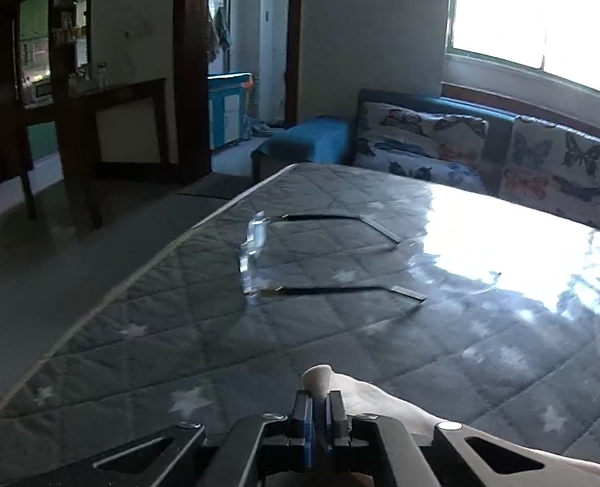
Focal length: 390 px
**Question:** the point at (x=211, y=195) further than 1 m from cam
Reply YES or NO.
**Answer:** YES

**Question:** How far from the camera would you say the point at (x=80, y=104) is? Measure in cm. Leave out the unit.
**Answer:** 204.5

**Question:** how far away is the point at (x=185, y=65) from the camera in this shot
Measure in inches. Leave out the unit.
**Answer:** 89.4

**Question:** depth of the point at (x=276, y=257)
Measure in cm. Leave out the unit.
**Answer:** 37.2

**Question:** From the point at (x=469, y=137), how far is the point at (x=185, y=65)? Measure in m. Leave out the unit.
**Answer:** 1.797

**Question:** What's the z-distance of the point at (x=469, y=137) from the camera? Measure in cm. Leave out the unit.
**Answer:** 162.7

